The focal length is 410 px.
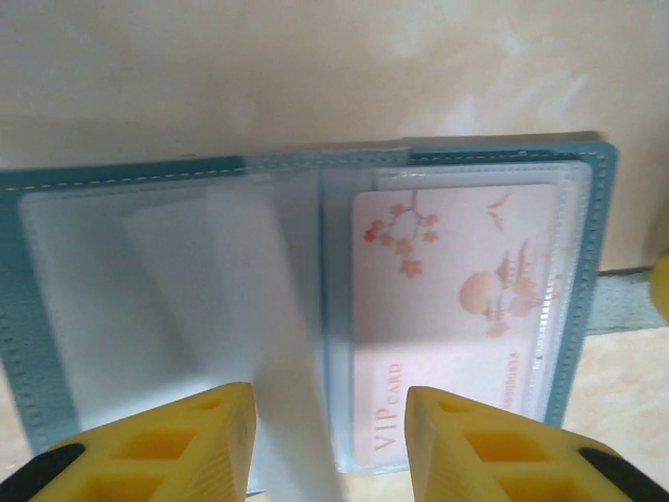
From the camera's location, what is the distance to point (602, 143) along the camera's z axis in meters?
0.111

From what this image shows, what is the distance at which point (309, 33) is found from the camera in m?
0.095

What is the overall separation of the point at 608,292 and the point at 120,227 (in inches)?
5.65

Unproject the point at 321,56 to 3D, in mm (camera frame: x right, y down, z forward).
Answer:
(-1, -47, 96)

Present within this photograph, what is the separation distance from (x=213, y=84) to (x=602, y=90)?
10.1 cm

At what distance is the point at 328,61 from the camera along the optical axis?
97 millimetres

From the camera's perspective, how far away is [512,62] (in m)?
0.103

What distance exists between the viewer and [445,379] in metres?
0.120

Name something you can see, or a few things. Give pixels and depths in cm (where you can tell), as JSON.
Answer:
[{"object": "limp clear sleeve leaf", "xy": [277, 345]}, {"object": "pale credit card", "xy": [450, 314], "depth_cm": 11.3}]

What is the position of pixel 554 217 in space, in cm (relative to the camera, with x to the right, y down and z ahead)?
(6.0, -1.0, 10.9)

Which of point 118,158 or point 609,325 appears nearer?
point 118,158

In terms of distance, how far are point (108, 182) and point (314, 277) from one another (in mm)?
56

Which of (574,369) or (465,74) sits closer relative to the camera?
(465,74)

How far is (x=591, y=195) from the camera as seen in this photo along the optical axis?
0.365ft

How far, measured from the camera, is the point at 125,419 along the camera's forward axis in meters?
0.072

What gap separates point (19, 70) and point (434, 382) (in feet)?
0.424

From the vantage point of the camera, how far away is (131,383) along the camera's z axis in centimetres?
11.6
